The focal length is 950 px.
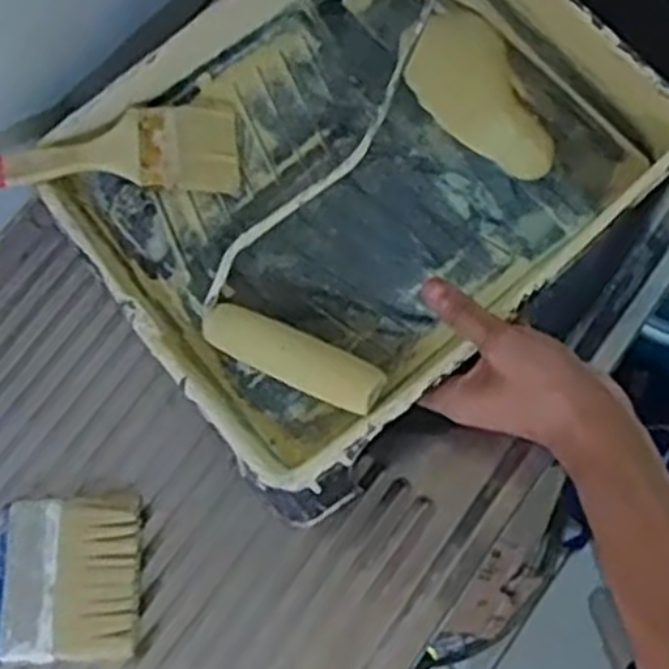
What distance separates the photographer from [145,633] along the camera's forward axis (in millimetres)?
608

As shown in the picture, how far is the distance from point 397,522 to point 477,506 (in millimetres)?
52

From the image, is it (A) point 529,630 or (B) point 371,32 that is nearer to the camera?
(B) point 371,32

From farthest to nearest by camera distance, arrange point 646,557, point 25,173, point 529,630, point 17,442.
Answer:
point 529,630, point 17,442, point 25,173, point 646,557

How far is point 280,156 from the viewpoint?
63.3cm

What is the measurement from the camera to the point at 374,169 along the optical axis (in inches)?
24.53

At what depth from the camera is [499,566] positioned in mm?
1143

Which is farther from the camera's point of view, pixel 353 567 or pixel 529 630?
pixel 529 630

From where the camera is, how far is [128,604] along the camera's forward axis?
60.7 cm

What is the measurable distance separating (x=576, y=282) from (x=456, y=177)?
0.360 ft

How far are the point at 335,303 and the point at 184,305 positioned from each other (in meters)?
0.096

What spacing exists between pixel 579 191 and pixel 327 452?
0.242 m

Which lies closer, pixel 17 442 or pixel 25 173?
pixel 25 173

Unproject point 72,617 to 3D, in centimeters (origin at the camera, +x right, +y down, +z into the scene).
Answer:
(-15.8, 17.1, 60.3)

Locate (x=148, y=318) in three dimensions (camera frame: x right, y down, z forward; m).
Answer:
(-0.113, -0.010, 0.587)

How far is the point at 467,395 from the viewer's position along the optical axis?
21.35 inches

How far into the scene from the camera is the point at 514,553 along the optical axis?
1121mm

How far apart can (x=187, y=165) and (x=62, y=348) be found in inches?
6.46

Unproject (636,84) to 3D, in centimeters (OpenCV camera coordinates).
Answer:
(18.7, -15.5, 56.8)

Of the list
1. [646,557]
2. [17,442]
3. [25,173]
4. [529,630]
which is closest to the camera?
[646,557]

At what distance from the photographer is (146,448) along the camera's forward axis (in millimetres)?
648

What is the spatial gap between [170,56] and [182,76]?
0.016 meters

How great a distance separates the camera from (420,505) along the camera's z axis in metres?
0.617
